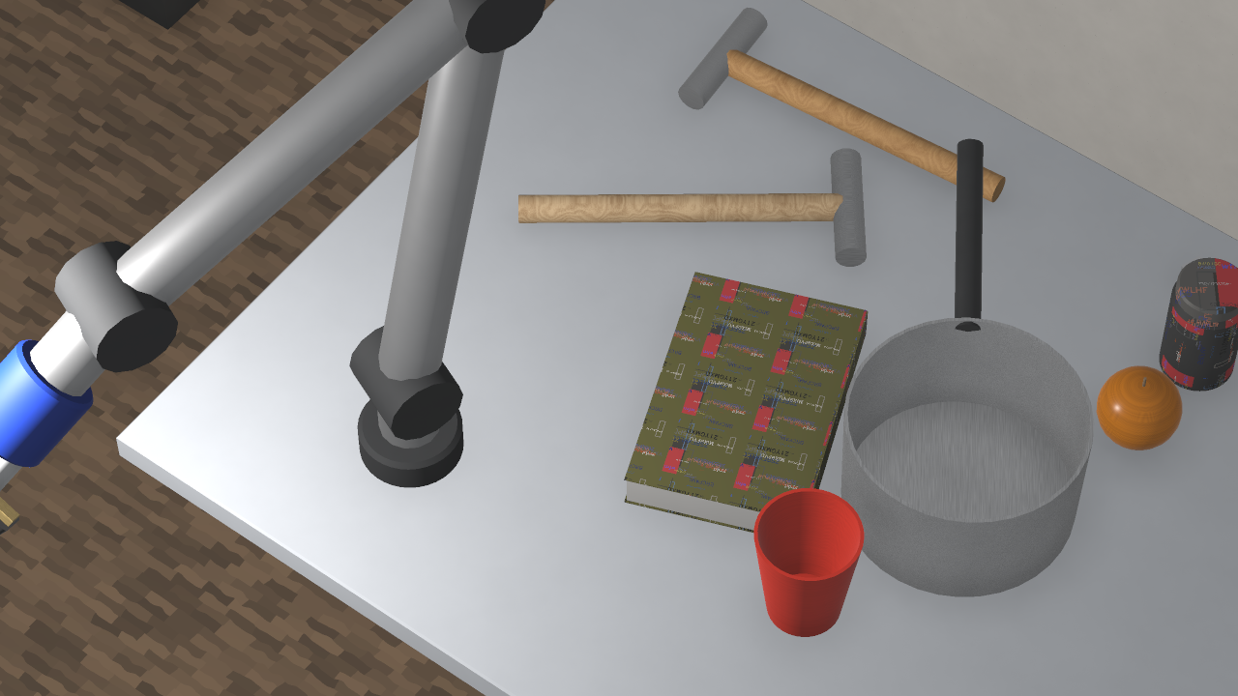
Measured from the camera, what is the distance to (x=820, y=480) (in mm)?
3049

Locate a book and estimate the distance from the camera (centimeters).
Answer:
[744,401], 306.1 centimeters

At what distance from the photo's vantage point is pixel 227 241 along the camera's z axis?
2693mm

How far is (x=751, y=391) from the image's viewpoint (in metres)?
3.067

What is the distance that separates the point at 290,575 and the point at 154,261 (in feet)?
4.324

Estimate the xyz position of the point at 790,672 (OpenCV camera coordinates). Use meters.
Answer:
(0.137, 0.259, 2.948)

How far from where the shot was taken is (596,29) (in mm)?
3344

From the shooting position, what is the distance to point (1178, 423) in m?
3.046

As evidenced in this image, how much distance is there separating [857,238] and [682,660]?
0.436 meters

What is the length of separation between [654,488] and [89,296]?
1.798ft

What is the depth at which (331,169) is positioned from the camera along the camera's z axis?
430.0 cm

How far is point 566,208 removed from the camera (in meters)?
3.194

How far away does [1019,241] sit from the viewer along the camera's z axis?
320.1 cm

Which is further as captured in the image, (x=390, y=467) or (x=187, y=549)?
(x=187, y=549)

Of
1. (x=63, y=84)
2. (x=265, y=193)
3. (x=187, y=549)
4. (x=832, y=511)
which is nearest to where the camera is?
(x=265, y=193)

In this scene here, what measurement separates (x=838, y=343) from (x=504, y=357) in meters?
0.283

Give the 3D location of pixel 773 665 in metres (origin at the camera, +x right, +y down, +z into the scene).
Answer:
(0.123, 0.254, 2.951)

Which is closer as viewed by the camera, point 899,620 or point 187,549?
point 899,620
